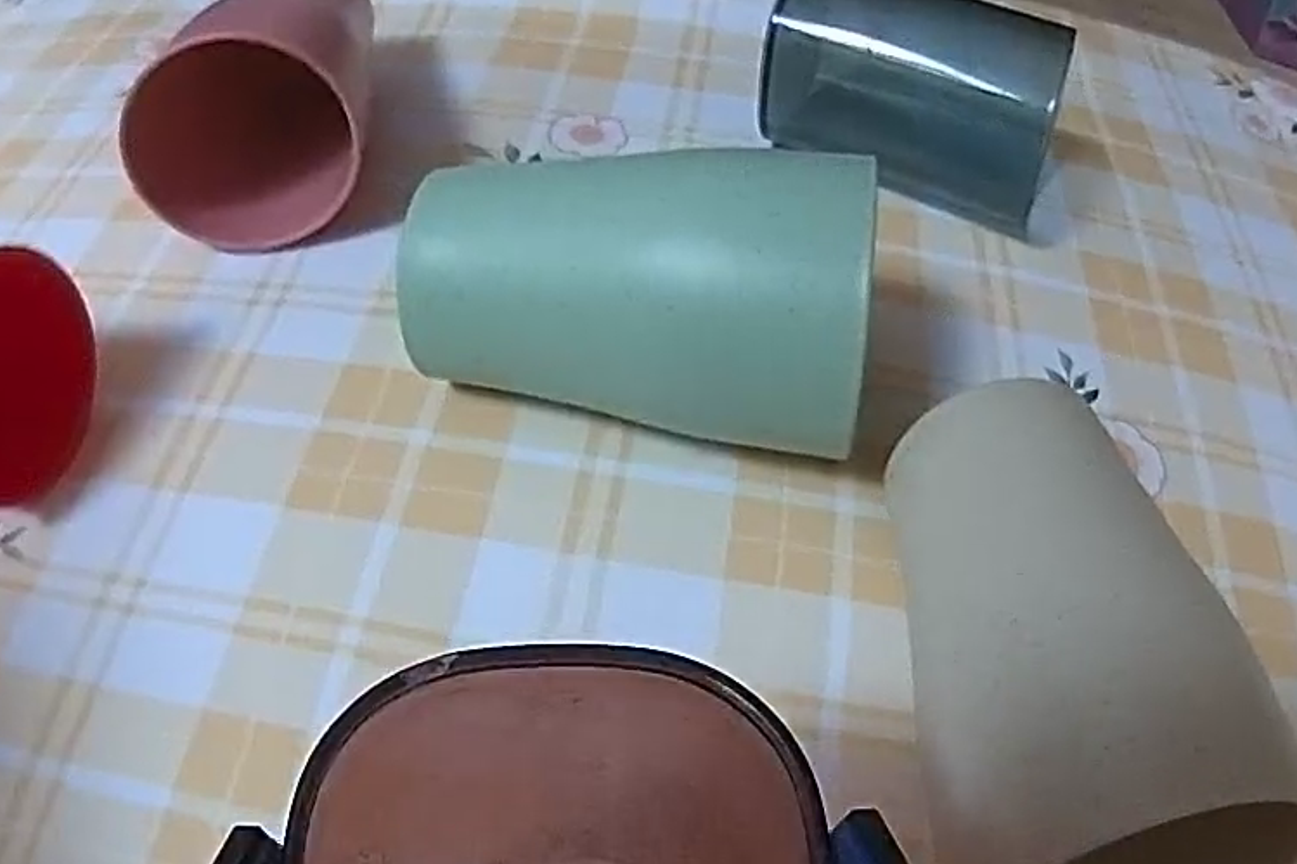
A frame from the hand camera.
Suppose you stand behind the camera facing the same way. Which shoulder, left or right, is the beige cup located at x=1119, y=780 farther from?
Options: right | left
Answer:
left
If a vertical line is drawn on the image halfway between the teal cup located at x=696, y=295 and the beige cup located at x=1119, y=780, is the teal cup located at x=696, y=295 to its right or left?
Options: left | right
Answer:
left
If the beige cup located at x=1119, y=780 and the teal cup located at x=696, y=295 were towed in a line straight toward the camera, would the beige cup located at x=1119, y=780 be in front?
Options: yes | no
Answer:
yes
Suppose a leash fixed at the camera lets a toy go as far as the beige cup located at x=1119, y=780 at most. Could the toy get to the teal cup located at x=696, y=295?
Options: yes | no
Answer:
no
